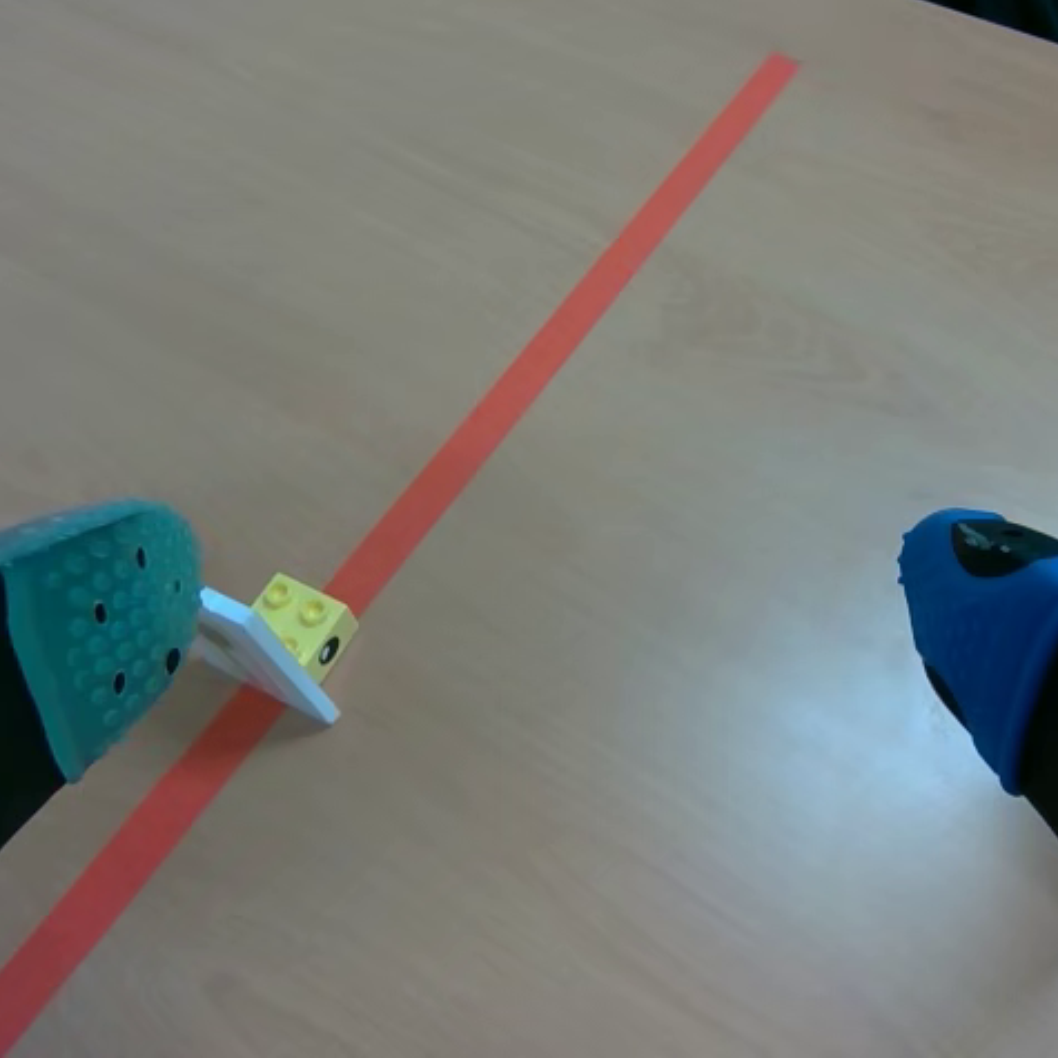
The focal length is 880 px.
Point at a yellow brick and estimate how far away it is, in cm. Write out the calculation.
Position in the image: (315, 624)
Opposite edges: (264, 593), (342, 652)
Apparent size = sqrt((342 - 264)^2 + (652 - 593)^2) = 98 px
True size: about 3.6 cm
Depth = focal length * true size / apparent size = 880 * 3.6 / 98 = 32.3 cm
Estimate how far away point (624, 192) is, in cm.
44.9
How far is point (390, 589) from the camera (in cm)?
34.4
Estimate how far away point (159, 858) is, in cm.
29.6
